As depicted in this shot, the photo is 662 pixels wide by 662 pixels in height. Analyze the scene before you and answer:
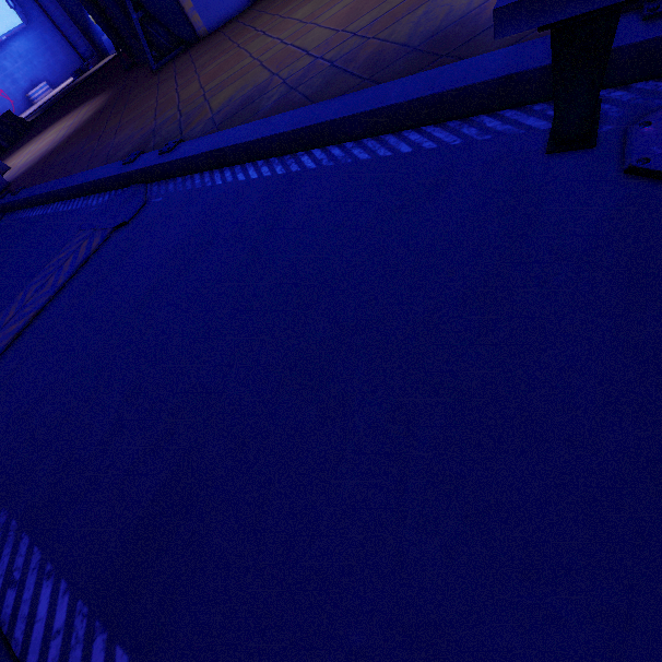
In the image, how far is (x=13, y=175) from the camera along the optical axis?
8.69m

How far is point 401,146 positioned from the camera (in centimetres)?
228

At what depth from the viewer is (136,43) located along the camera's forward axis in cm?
1029

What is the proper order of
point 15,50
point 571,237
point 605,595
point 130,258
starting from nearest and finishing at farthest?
1. point 605,595
2. point 571,237
3. point 130,258
4. point 15,50

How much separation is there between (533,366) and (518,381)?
0.07 metres

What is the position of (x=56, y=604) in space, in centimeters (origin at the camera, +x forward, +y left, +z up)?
(136, 109, -108)

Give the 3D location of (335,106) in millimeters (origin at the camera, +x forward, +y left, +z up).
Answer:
(2717, -36, 1736)

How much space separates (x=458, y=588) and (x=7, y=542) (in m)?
2.07

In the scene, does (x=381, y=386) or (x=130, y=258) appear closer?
(x=381, y=386)

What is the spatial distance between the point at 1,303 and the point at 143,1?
8557 mm

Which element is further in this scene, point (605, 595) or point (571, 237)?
point (571, 237)

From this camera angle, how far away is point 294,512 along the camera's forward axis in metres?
1.20

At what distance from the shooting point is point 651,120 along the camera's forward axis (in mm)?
1527

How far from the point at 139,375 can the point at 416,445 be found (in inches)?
64.2

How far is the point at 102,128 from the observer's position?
23.5 feet

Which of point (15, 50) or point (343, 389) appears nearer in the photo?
point (343, 389)

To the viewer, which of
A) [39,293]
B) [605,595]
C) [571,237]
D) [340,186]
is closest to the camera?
[605,595]

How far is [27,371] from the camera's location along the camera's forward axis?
2.58 metres

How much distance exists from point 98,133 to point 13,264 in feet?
13.2

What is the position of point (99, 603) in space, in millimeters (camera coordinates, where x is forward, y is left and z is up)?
(1288, 866, -1021)

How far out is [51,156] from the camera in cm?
779

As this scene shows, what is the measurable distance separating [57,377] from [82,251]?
69.3 inches

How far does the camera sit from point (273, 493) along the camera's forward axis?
4.16 feet
